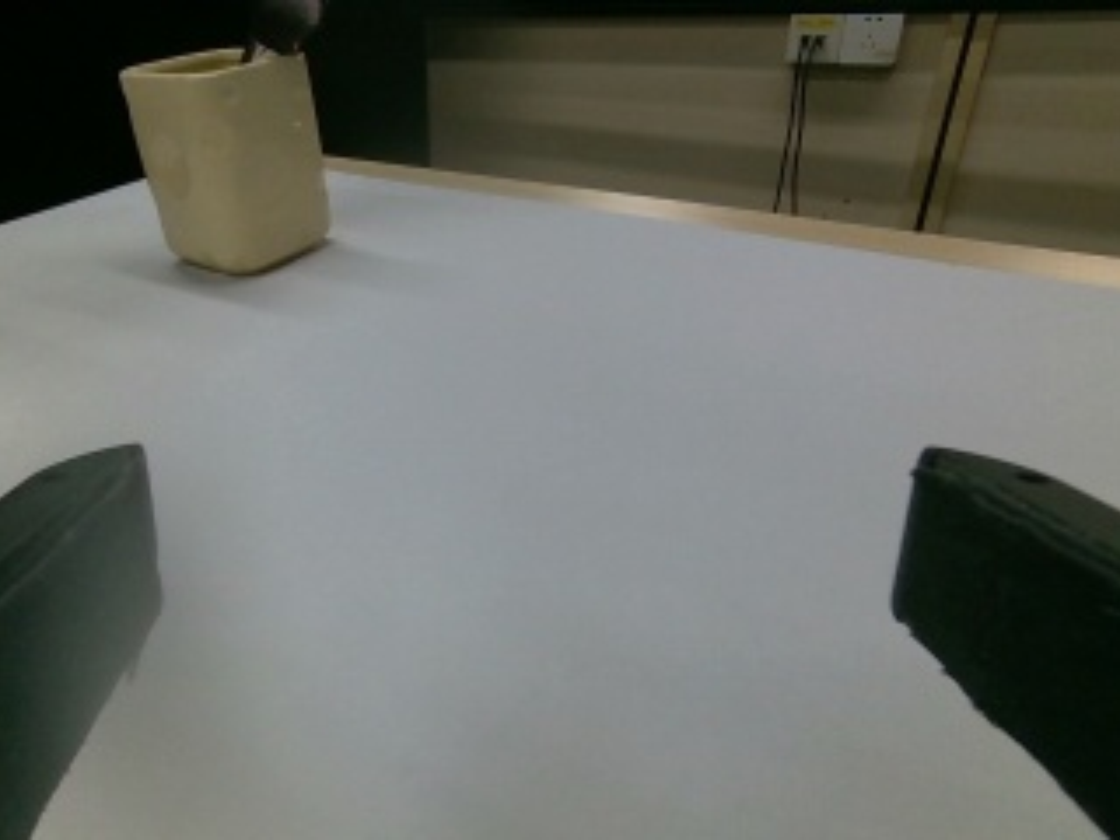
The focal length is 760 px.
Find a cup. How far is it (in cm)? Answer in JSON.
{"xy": [222, 113], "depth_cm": 38.3}
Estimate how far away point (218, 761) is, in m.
0.175
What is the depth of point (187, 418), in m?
0.306
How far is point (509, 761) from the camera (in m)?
0.168
